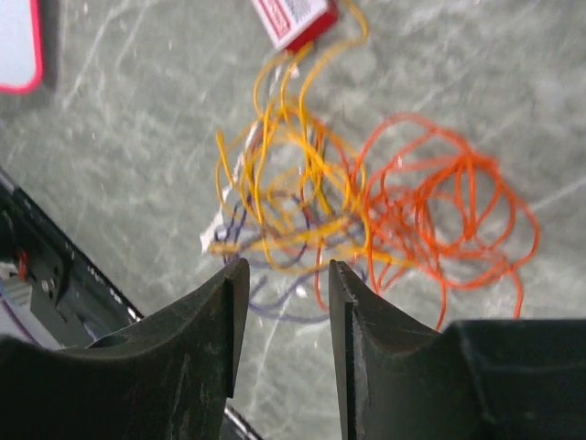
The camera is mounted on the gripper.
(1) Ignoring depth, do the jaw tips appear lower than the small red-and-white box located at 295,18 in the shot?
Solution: Yes
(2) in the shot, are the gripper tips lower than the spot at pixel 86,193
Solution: Yes
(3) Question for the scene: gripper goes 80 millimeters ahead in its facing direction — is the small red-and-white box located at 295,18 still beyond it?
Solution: Yes
